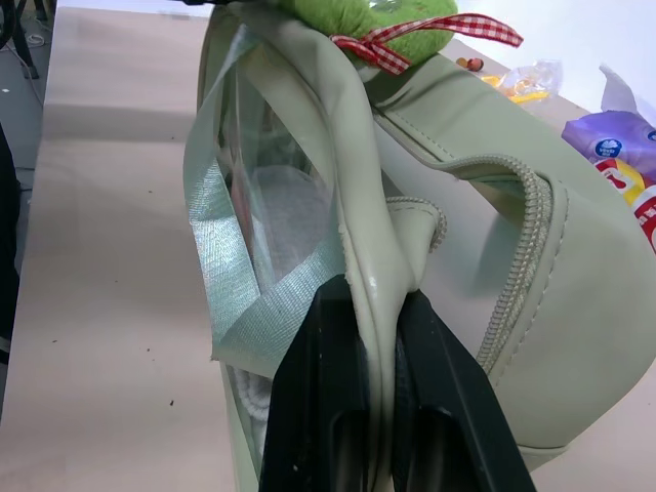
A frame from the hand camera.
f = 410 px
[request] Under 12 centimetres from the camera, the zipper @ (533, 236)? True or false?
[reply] true
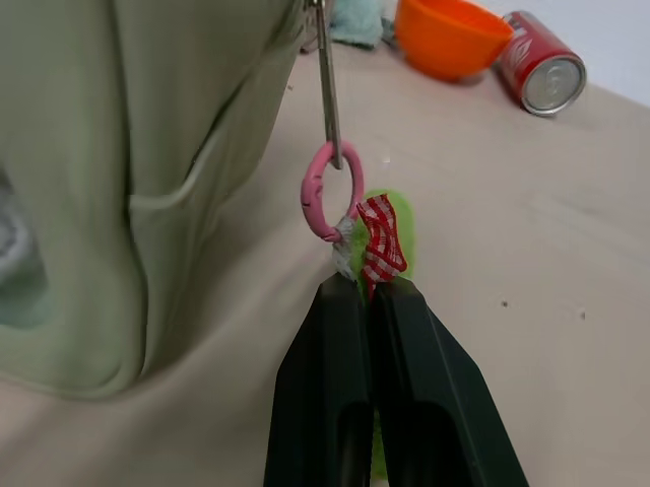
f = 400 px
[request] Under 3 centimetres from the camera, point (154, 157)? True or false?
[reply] false
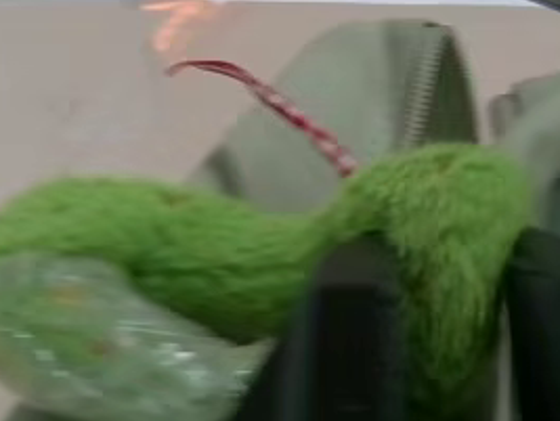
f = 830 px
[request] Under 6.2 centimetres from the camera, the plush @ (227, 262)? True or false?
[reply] false
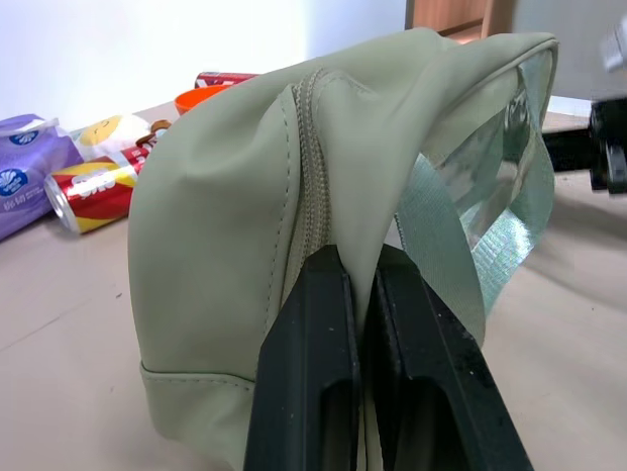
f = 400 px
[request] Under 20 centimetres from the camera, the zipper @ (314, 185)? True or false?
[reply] true
